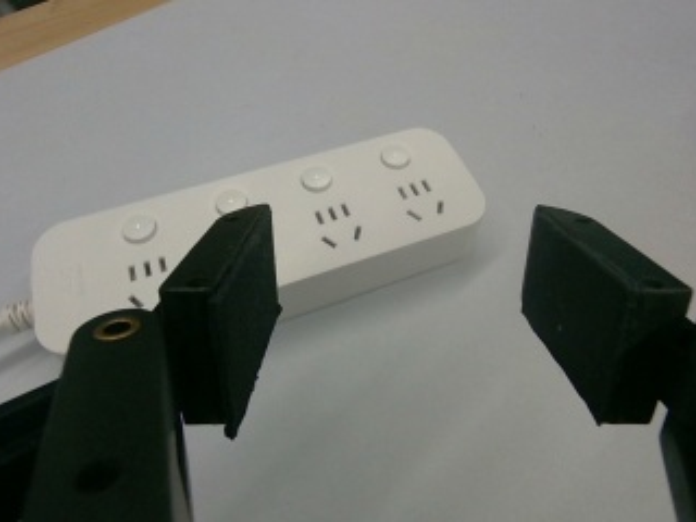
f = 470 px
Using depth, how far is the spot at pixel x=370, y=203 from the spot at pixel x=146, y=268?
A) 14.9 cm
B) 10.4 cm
B

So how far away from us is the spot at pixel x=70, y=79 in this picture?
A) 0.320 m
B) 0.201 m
A

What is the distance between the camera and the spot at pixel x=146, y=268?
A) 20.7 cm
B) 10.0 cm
A

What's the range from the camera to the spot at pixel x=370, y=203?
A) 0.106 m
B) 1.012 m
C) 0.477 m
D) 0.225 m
D

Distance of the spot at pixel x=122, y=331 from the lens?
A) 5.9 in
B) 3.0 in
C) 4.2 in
B

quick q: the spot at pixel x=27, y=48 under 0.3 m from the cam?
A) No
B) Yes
A

